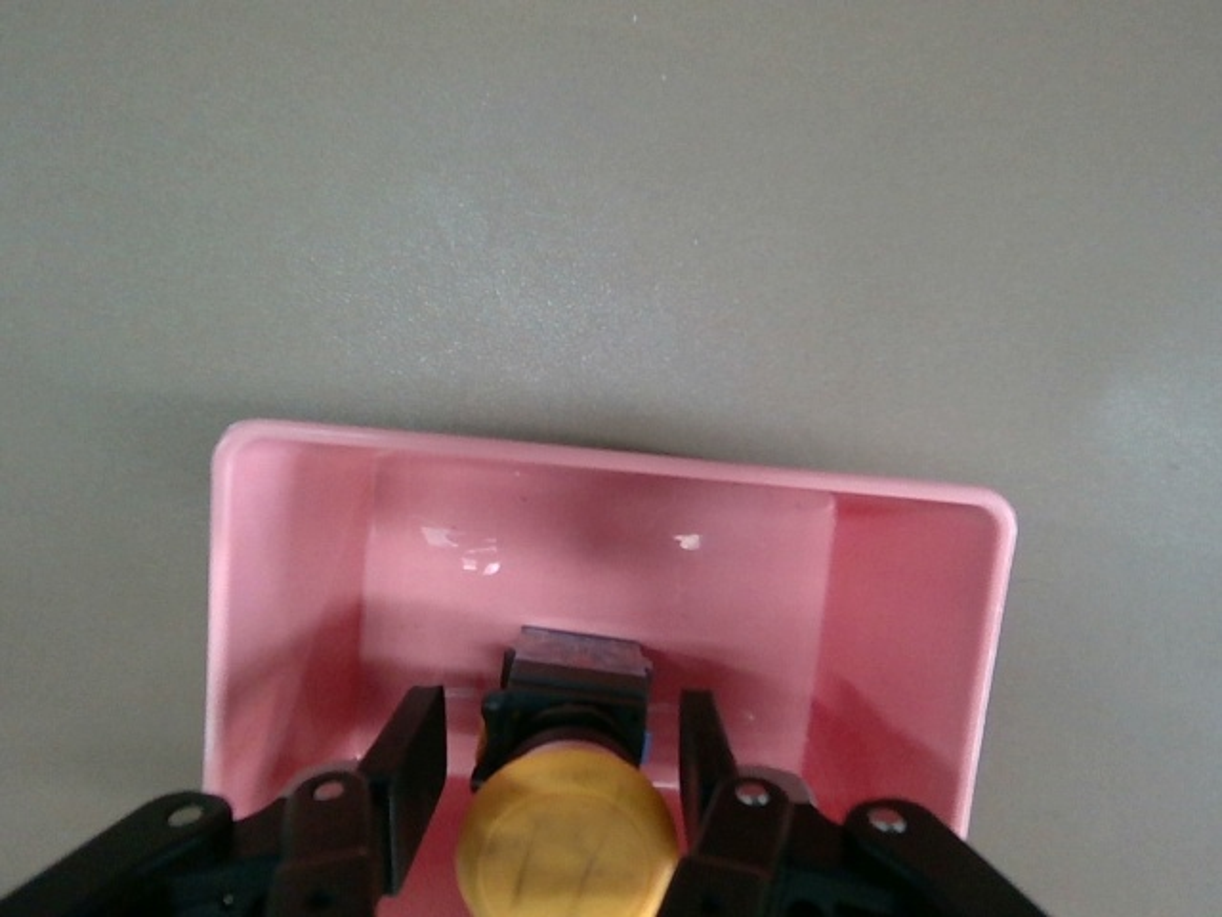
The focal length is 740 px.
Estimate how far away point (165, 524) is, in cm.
19.5
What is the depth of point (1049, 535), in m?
0.210
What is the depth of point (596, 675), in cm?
17.7
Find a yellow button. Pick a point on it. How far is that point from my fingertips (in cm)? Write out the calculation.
Where the fingertips would meet: at (567, 730), depth ~ 16.4 cm
Yellow button: at (566, 831), depth ~ 12.5 cm
Forward = object depth - fingertip depth = 12.5 - 16.4 = -3.9 cm
Right of the fingertips ~ 0.2 cm
Down from the fingertips ~ 0.3 cm
Total distance = sqrt(forward**2 + right**2 + down**2) = sqrt((-3.9)**2 + 0.2**2 + 0.3**2) = 3.9 cm
